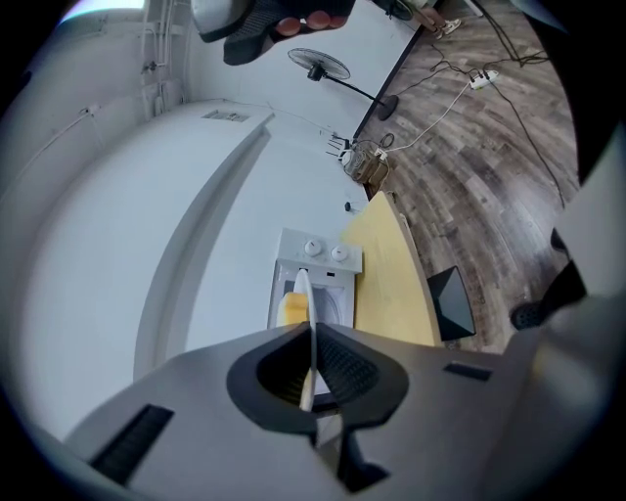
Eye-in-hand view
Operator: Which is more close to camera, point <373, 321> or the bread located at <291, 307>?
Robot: The bread located at <291, 307>
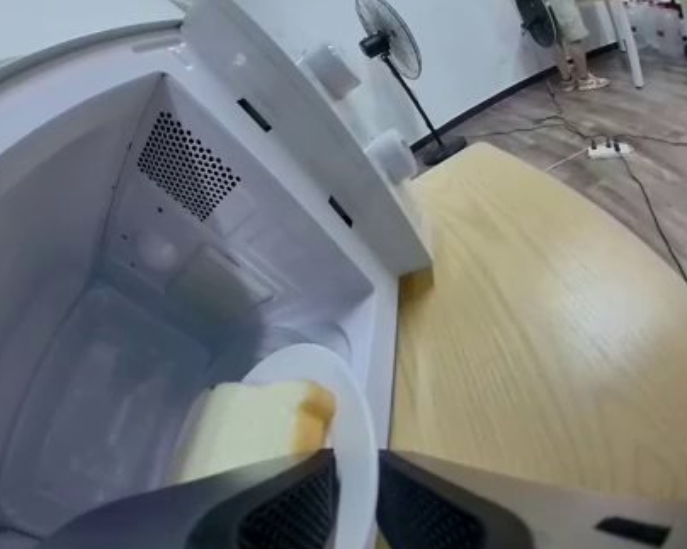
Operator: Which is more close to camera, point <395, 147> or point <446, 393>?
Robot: Point <446, 393>
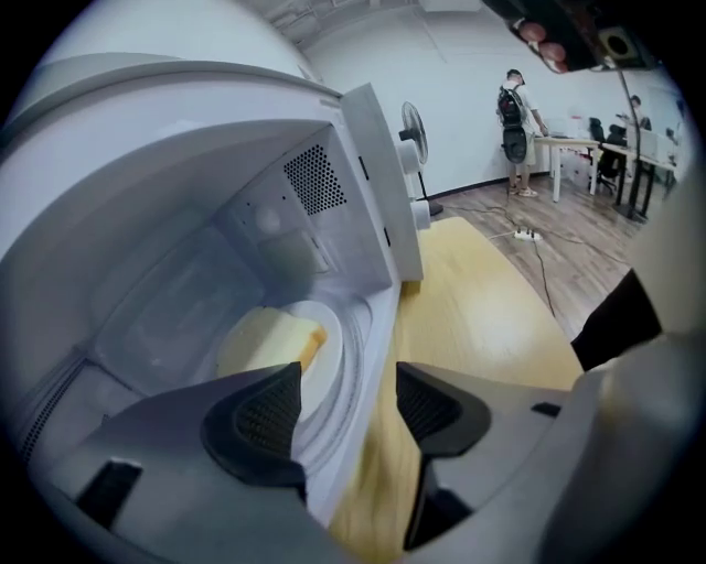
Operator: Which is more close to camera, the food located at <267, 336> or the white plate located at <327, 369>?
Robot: The white plate
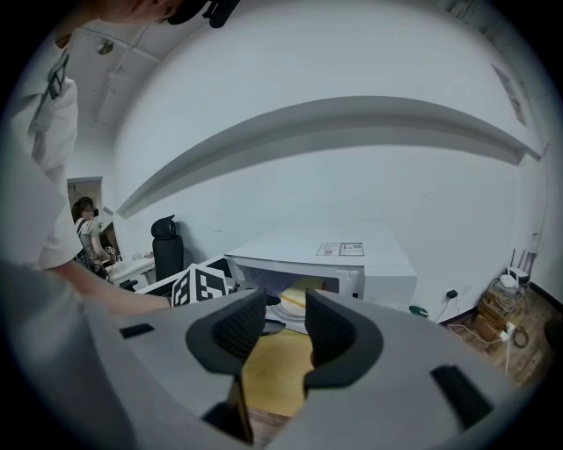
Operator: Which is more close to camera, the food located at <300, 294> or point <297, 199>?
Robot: The food located at <300, 294>
